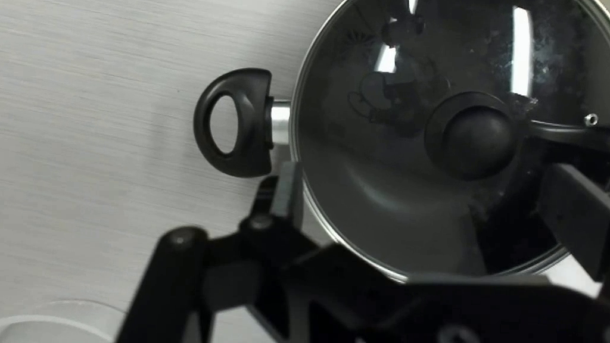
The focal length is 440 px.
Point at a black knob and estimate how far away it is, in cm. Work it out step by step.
Location: (479, 142)
Opposite edges: (443, 151), (514, 133)
Apparent size = √((514 - 443)² + (151 - 133)²) = 73 px
Real size ≈ 4.4 cm
Distance = focal length · real size / apparent size = 440 · 4.4 / 73 = 26.5 cm
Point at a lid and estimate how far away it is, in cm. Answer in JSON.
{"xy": [466, 87], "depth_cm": 29.9}
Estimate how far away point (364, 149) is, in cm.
33.2
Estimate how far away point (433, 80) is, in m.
0.306
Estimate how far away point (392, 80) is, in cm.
31.3
